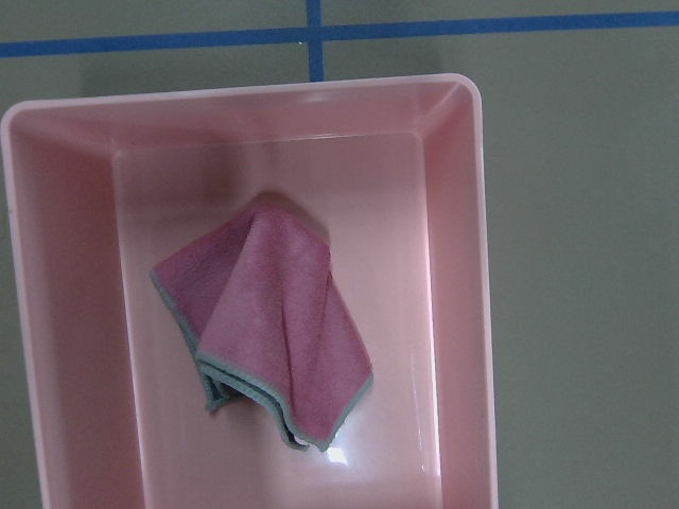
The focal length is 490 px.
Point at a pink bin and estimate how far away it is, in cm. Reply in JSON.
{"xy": [457, 264], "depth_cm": 29.8}
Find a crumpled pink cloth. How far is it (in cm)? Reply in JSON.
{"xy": [271, 328], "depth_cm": 30.8}
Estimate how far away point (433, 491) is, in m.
0.370
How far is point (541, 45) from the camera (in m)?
0.349
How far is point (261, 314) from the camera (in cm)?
30.6
